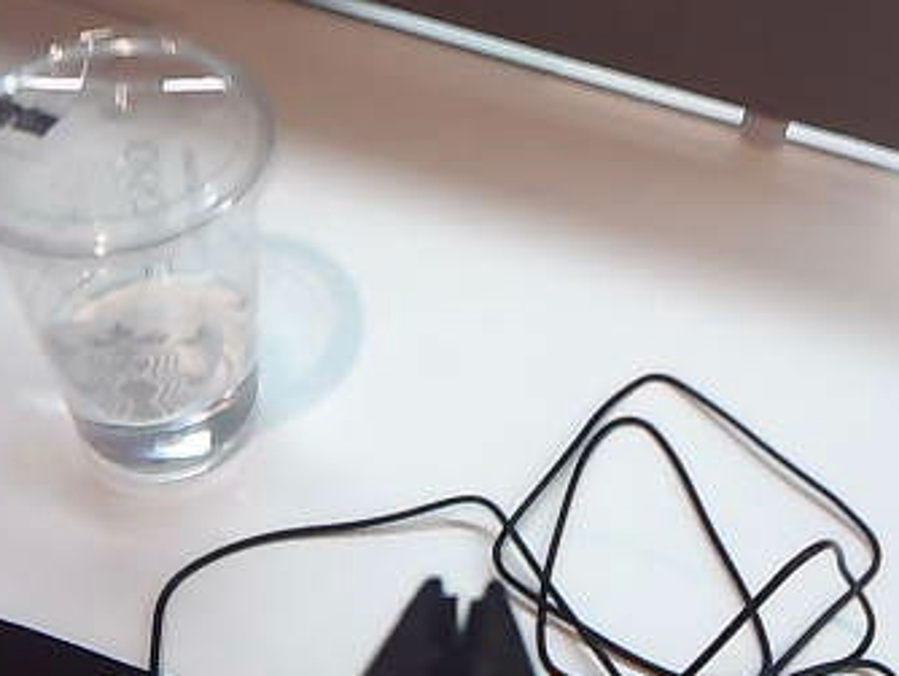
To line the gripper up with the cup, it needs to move 14cm to the left.
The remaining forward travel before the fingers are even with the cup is 25cm.
